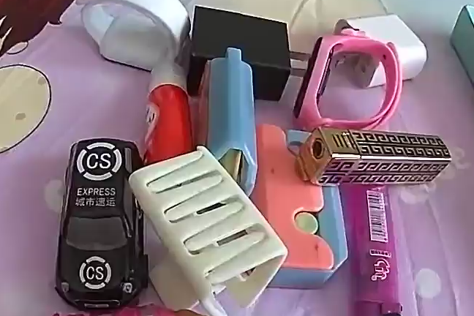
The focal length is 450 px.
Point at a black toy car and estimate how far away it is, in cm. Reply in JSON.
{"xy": [102, 271], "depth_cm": 15.6}
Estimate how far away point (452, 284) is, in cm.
16.8
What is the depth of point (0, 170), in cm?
20.0
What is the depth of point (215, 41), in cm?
21.2
